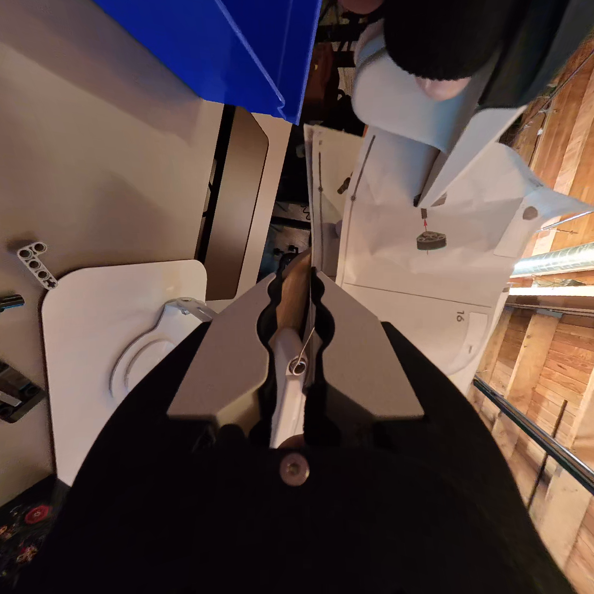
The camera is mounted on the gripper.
Can you tell how far the point at x=249, y=105 is from the camera?
A. 81 millimetres B. 229 millimetres C. 384 millimetres D. 136 millimetres
B. 229 millimetres

Along the viewing direction, how far away is the point at x=291, y=444?
A. 74 millimetres B. 162 millimetres
B. 162 millimetres

In this picture, how far from the camera is the point at x=151, y=353?
A. 261 millimetres B. 368 millimetres
A. 261 millimetres

Guess how far the point at x=557, y=404 is from the lens.
A. 3178 millimetres B. 9332 millimetres C. 5446 millimetres D. 1854 millimetres
A. 3178 millimetres

Please report the distance between the lens and the point at x=159, y=79.
A. 207 millimetres B. 453 millimetres
A. 207 millimetres

i need the depth for the point at x=114, y=293
A. 779 millimetres B. 408 millimetres C. 214 millimetres
C. 214 millimetres

Compute the depth of the point at x=578, y=216 in camera coordinates.
A. 13526 millimetres B. 3154 millimetres C. 8325 millimetres D. 5124 millimetres
B. 3154 millimetres

